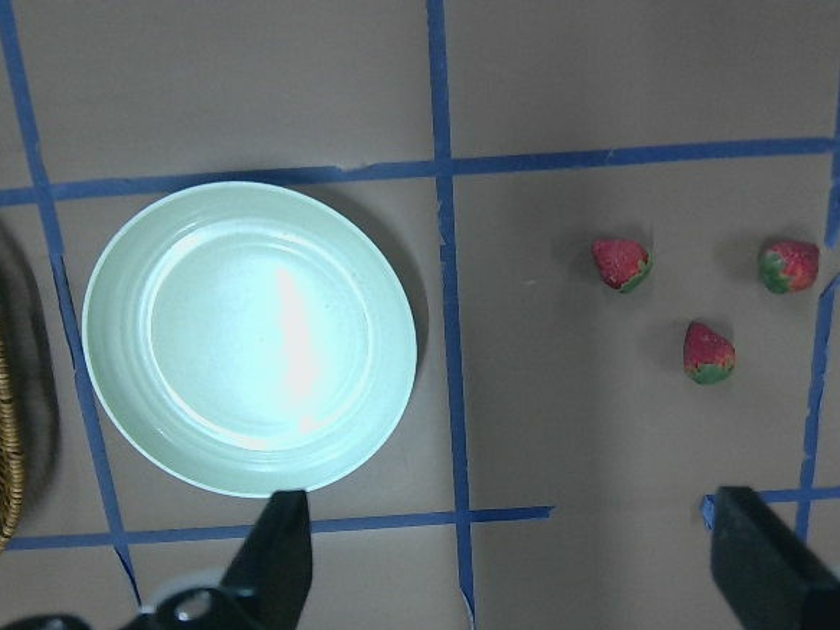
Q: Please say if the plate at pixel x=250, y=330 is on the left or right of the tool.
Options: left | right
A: left
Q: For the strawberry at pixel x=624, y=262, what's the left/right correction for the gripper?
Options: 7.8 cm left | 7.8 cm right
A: 7.8 cm right
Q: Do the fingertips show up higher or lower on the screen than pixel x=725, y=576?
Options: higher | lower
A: higher
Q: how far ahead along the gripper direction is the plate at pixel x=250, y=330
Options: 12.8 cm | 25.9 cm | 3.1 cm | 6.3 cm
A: 25.9 cm
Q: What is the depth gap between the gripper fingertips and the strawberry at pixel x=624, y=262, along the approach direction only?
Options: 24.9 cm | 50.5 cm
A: 24.9 cm
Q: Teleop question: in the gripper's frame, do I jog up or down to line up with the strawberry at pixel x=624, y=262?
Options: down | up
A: up
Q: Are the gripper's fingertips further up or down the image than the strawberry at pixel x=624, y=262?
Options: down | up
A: down
